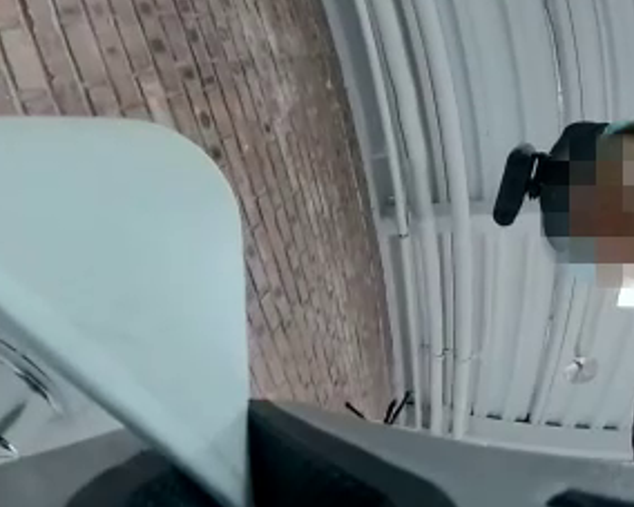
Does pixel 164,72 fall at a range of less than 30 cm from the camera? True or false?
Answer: False.
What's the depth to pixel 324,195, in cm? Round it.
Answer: 125 cm.
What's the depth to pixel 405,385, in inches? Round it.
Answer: 91 in.
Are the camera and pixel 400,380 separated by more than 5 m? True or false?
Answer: False.
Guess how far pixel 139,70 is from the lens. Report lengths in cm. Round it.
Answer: 54 cm.
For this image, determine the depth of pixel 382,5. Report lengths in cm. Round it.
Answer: 119 cm.
